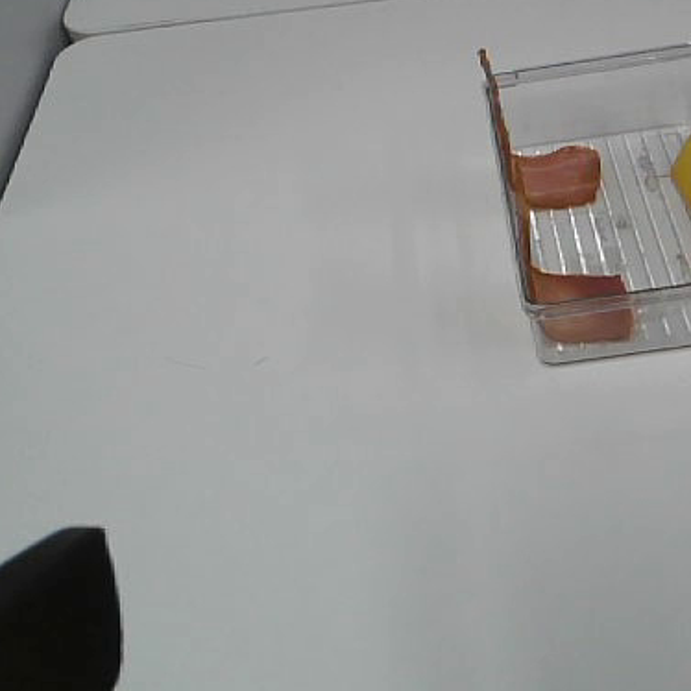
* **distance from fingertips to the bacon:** 44.0 cm
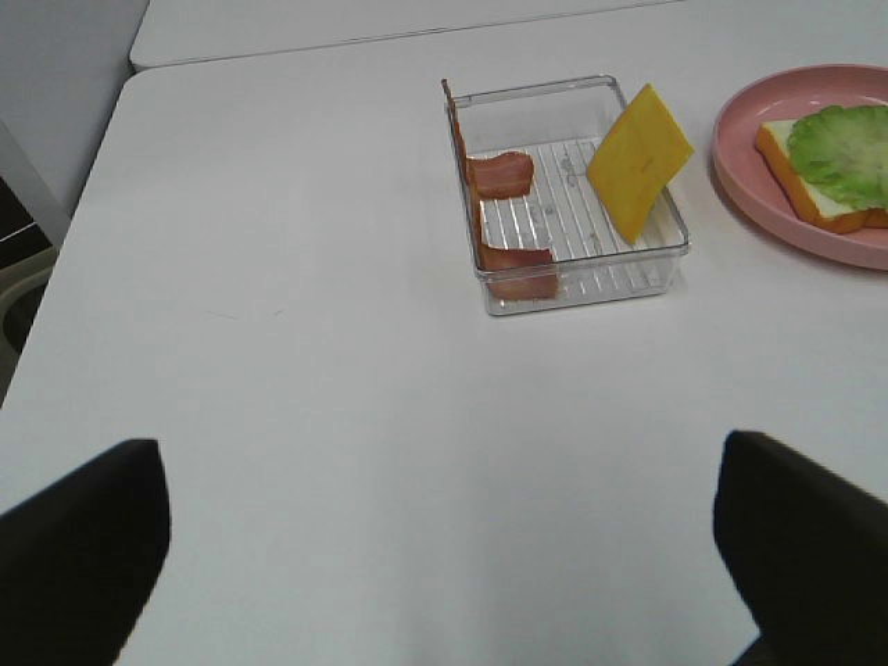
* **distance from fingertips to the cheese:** 39.9 cm
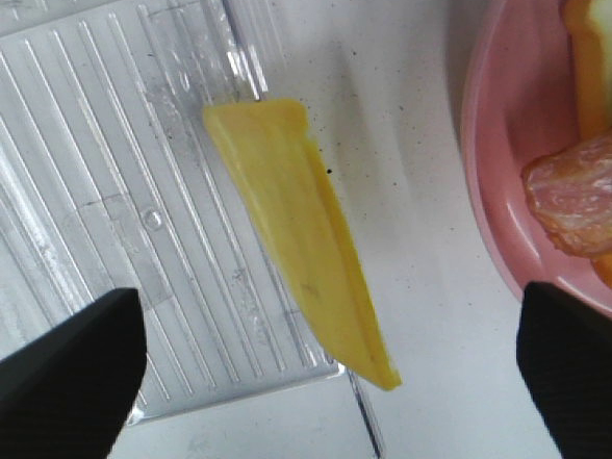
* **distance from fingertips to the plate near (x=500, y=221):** 9.5 cm
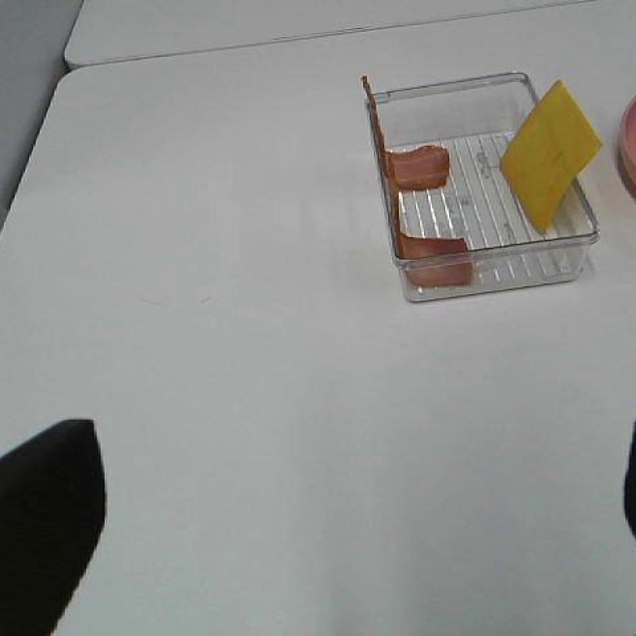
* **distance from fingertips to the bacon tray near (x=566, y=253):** 34.5 cm
